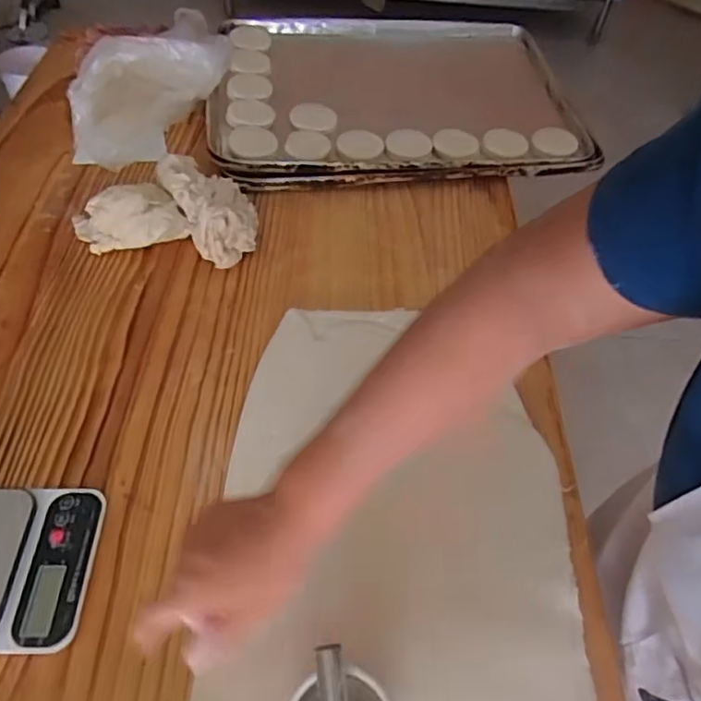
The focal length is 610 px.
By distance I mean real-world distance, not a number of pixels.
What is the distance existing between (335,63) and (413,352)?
604 mm

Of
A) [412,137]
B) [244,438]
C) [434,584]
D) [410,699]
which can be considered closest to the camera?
[410,699]

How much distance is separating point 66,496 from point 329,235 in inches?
15.93

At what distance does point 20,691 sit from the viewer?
48.1 centimetres

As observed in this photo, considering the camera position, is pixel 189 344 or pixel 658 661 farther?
pixel 189 344

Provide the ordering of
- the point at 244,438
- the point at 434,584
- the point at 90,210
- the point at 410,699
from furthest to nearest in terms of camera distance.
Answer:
1. the point at 90,210
2. the point at 244,438
3. the point at 434,584
4. the point at 410,699

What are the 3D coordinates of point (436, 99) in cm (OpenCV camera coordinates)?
(13.1, -38.4, 89.6)

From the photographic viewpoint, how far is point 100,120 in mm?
785

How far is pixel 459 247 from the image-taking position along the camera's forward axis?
0.730 m

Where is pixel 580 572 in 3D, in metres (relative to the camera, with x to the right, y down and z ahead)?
(0.200, 0.190, 0.547)

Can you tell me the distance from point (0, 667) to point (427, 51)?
832 mm

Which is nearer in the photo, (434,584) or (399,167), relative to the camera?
(434,584)

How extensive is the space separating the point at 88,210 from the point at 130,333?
0.162 meters

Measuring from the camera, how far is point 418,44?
0.817 metres

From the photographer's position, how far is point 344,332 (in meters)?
0.674

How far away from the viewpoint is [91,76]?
0.727 m

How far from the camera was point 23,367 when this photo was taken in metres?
0.644

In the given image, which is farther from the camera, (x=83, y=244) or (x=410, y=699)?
(x=83, y=244)

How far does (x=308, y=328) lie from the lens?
669 mm

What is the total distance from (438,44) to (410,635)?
0.734 m

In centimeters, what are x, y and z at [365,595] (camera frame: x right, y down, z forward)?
(1.2, 19.8, 52.1)

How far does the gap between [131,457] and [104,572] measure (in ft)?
0.360

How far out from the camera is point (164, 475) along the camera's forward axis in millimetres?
593
